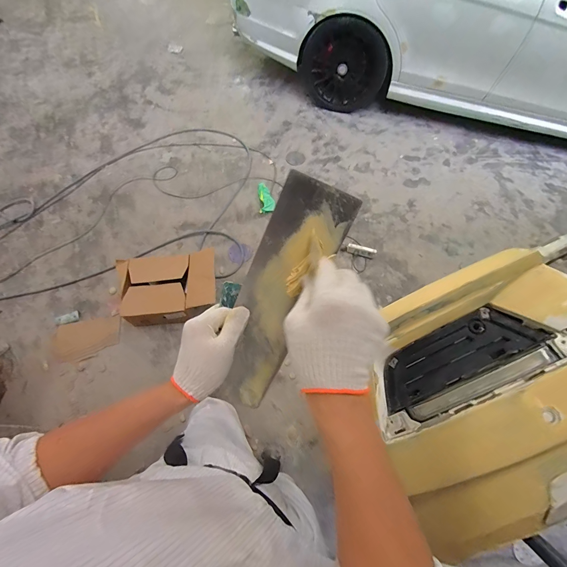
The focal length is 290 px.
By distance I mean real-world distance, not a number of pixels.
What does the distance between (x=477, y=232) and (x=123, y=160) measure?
8.002 feet

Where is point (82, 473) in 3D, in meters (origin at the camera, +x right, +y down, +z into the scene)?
(-0.231, 0.218, 0.329)

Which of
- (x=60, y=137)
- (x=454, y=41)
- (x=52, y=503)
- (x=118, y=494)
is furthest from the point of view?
(x=60, y=137)

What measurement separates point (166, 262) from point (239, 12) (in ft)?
6.584

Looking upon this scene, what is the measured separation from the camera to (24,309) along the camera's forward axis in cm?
154.3

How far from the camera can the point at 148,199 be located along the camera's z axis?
1893 millimetres

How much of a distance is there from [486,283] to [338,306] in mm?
418

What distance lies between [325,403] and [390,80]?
2562 mm

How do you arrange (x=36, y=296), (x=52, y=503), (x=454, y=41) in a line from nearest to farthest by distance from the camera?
(x=52, y=503) < (x=36, y=296) < (x=454, y=41)

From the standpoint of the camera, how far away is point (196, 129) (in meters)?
2.185

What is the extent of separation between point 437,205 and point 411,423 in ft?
5.960

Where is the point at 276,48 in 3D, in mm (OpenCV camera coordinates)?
(-53, -1793, 2189)

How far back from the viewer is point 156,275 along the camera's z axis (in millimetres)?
1477

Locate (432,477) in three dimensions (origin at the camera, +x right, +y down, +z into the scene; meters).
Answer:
(0.253, 0.329, 0.487)

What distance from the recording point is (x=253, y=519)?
0.357 meters

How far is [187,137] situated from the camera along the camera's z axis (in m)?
2.182

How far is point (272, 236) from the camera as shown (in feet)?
1.183

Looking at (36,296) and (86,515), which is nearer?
(86,515)

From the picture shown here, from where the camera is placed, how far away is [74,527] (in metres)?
0.235

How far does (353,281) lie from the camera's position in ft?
0.963

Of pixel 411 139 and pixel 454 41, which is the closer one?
pixel 454 41

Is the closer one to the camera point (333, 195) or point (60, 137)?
point (333, 195)

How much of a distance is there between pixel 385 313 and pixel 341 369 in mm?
357
